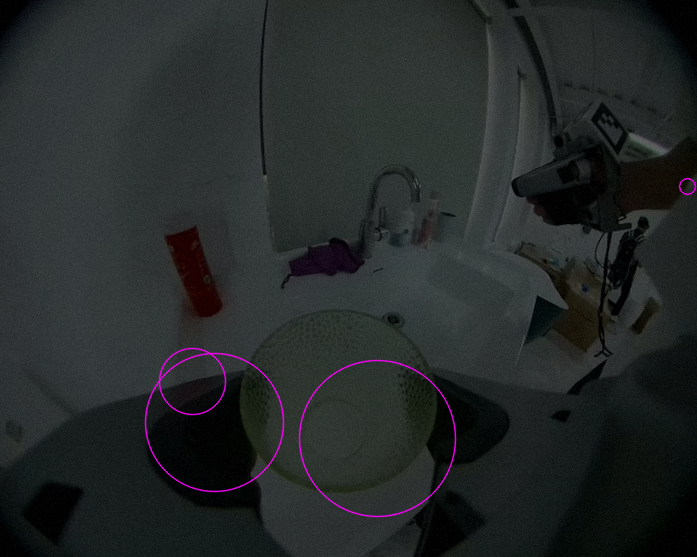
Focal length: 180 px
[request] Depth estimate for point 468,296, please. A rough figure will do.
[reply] 0.58 m
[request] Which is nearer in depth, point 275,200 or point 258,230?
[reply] point 258,230
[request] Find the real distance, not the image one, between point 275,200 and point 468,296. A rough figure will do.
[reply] 0.72 m
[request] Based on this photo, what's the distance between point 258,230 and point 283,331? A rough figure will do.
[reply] 0.38 m
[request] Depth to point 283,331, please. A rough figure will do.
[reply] 0.09 m
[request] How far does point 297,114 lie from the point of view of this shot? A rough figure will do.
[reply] 0.43 m
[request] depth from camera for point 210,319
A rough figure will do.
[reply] 0.31 m
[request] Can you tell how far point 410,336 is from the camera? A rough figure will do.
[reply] 0.48 m
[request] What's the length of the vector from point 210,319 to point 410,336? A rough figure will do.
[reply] 0.48 m
